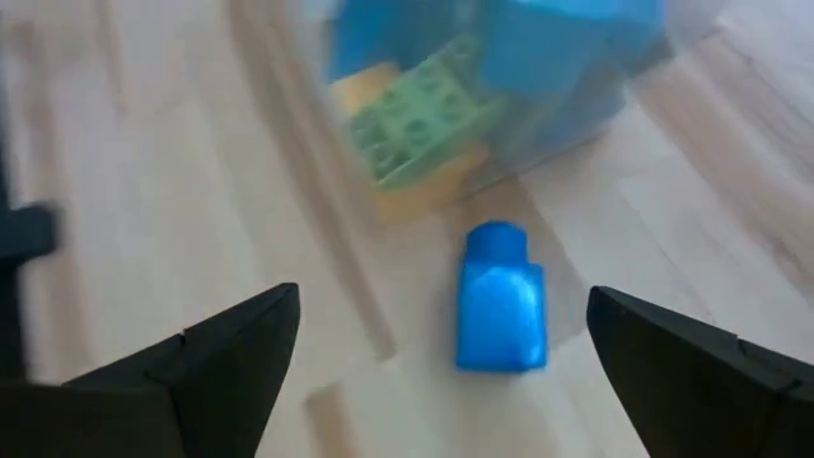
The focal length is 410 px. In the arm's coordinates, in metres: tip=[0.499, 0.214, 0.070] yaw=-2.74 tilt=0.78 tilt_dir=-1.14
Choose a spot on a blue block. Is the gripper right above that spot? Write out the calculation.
Blue block: at (501, 290)
Where the gripper would land: (436, 346)
Offset right in the picture ≈ 0.024 m
Offset up in the picture ≈ 0.016 m
Picture right, in the arm's axes = (cos(yaw), sin(yaw)) = (cos(-2.74), sin(-2.74)) = (-0.920, -0.391)
Picture up, in the arm's axes = (-sin(yaw), cos(yaw)) = (0.391, -0.920)
Move = offset right × picture right + offset up × picture up = 0.024 × (-0.920, -0.391) + 0.016 × (0.391, -0.920) = (-0.016, -0.024) m
New position = tip + move = (0.499, 0.214) + (-0.016, -0.024) = (0.483, 0.190) m
Length of the move = √((-0.016)² + (-0.024)²) = 0.029 m
Lined up (within 0.02 m)? 0.029 ≥ 0.02, so no
